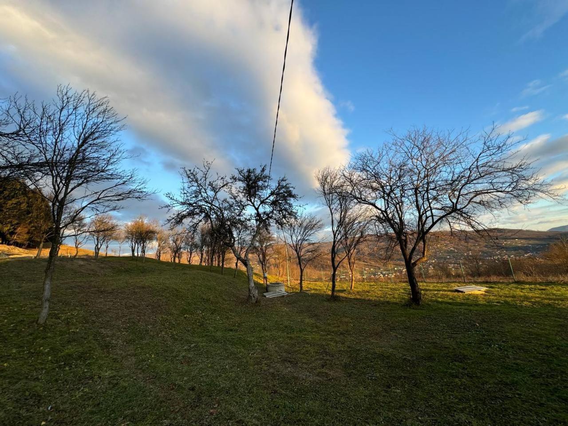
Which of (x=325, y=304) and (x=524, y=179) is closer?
(x=524, y=179)

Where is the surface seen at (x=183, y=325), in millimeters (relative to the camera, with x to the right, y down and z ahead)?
(-3832, 4253, 8359)

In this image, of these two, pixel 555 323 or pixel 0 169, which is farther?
pixel 555 323

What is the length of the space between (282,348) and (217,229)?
910cm

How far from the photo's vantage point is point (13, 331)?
18.4 feet

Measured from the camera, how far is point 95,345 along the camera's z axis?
574 cm

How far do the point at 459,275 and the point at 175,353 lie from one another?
26.4m

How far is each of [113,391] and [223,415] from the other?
2.23m

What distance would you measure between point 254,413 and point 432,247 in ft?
42.6

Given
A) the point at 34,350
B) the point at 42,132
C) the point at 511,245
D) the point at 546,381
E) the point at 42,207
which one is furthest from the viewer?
the point at 42,207

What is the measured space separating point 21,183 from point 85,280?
1087 cm

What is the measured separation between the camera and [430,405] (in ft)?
12.1

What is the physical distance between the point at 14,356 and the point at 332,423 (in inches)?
255

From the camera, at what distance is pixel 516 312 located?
28.9ft

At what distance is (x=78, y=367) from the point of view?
15.4 ft

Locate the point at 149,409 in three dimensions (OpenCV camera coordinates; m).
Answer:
(-2.24, 3.27, 3.67)

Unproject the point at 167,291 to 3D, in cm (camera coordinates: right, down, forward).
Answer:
(-606, 409, 1150)

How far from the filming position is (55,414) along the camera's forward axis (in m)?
3.36

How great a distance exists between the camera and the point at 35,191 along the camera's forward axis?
6879mm

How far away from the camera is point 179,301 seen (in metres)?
10.6

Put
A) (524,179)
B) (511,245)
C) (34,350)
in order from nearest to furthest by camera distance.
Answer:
(34,350), (524,179), (511,245)

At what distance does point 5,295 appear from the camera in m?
8.56

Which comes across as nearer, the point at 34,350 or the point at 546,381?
the point at 546,381
